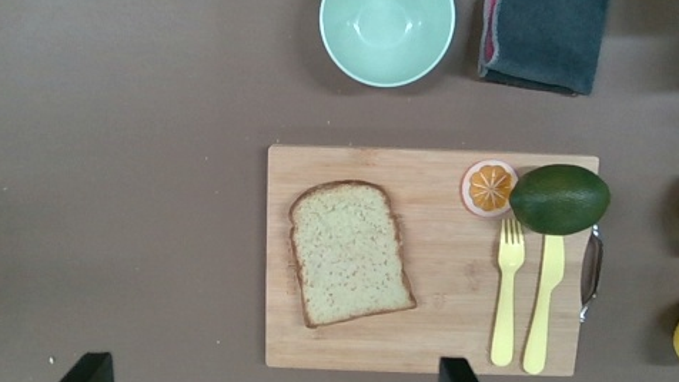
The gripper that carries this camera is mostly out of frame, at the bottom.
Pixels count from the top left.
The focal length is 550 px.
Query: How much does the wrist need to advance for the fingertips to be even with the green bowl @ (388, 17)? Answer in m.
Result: 0.383 m along the approach axis.
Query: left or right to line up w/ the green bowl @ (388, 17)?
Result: For the green bowl @ (388, 17), it's right.
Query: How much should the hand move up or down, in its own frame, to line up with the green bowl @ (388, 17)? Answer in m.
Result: For the arm to point straight at the green bowl @ (388, 17), its up/down shift in the gripper's own frame is 0.161 m up.
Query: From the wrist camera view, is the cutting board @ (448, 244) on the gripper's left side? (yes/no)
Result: No.
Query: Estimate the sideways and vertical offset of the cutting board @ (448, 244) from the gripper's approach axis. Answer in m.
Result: Shift 0.148 m to the right and 0.063 m down.
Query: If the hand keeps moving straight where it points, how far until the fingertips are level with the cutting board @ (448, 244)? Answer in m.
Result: Something like 0.392 m.
